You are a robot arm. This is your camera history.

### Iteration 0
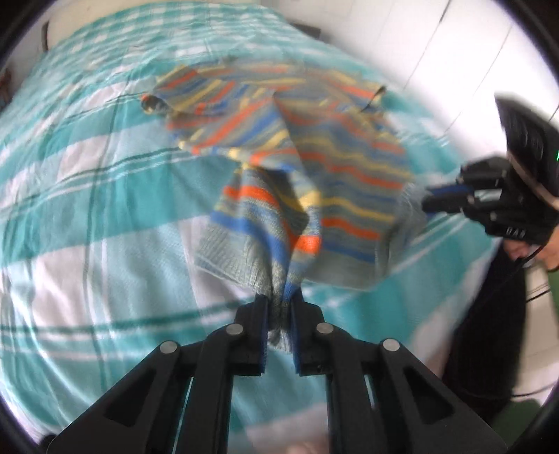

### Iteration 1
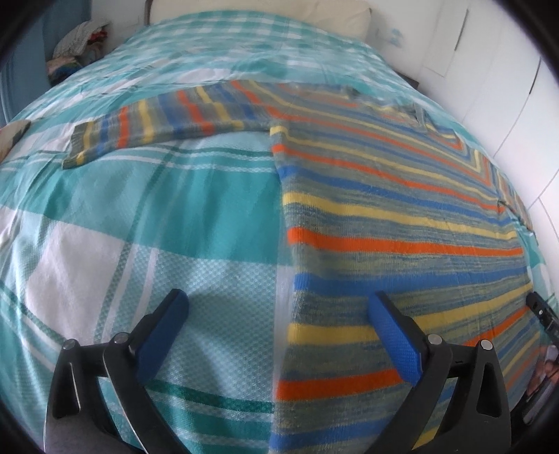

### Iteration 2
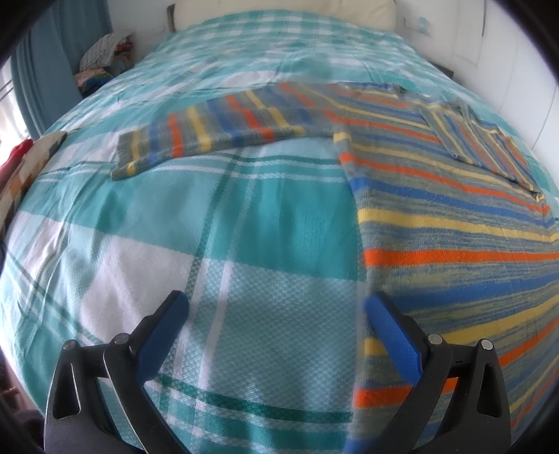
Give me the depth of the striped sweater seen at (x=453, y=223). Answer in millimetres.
121
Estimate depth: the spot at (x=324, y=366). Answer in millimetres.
87
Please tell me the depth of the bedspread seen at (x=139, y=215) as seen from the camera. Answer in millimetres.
142
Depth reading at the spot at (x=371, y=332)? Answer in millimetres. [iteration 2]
94
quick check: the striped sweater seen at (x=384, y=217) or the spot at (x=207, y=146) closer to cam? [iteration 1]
striped sweater seen at (x=384, y=217)
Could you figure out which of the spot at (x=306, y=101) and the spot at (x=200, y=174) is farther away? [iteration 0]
spot at (x=306, y=101)
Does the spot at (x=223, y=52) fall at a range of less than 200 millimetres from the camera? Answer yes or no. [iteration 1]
No.
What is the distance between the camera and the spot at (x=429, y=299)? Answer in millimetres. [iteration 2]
95
